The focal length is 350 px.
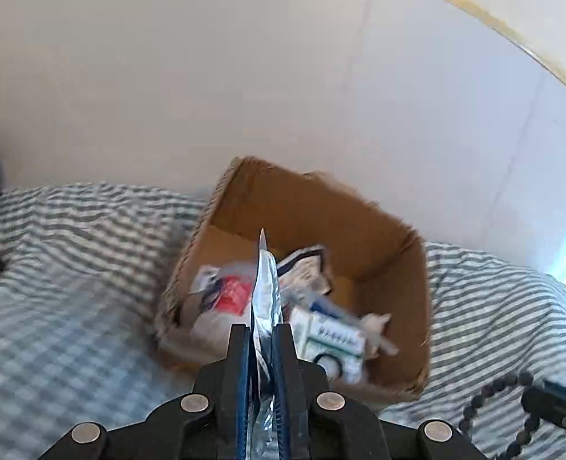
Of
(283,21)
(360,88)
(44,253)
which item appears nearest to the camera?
(44,253)

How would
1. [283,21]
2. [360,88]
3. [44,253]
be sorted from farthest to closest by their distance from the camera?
[360,88] → [283,21] → [44,253]

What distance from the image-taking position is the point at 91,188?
1.505ft

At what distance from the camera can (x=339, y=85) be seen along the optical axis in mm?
506

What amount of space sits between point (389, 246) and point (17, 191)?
1.854 feet

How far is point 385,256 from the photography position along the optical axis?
1.506 ft

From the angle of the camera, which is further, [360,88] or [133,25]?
[360,88]

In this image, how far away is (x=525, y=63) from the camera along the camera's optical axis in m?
0.493

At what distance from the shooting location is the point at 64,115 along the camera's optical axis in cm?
46.4

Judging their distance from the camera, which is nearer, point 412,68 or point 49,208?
point 49,208

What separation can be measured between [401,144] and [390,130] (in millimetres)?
33

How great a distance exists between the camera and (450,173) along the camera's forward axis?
23.70 inches

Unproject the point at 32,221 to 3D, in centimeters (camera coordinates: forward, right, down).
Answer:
(40.3, -35.0, -1.4)

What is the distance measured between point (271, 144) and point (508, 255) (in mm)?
619

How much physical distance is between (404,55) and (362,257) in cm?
32.5

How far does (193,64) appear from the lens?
462 millimetres

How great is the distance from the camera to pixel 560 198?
2.157 ft

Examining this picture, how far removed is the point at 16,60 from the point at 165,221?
0.382m

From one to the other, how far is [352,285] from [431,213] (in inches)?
10.69

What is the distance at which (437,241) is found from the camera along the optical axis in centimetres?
67.7

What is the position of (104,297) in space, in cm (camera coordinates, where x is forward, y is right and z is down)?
(33.8, -19.0, 7.1)

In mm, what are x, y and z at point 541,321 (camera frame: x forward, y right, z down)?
(504, 481, 161)
